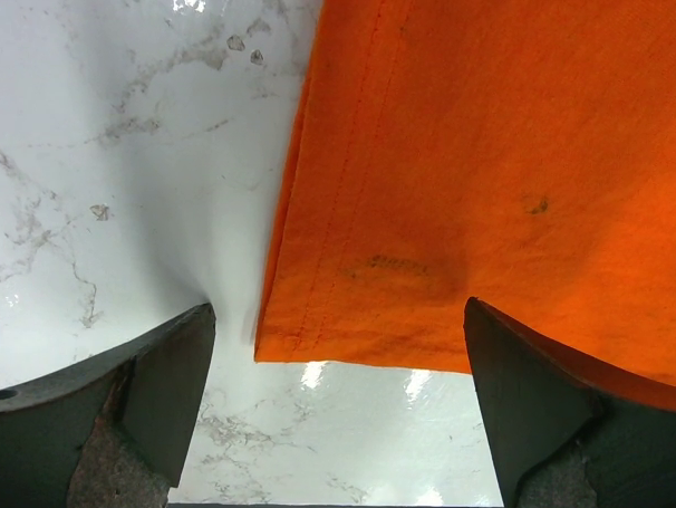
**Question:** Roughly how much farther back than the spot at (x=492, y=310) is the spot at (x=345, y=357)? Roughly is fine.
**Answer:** Close to 40 millimeters.

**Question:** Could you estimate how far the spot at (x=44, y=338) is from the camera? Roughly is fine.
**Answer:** Roughly 153 millimeters from the viewpoint.

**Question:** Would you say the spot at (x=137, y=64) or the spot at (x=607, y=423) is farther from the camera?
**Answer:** The spot at (x=137, y=64), by depth.

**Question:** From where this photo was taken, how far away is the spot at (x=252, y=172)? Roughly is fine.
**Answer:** The spot at (x=252, y=172) sits about 122 millimeters away.

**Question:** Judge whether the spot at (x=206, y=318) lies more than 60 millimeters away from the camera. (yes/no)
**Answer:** Yes.

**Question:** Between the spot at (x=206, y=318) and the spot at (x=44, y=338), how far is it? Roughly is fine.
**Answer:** About 63 millimeters.

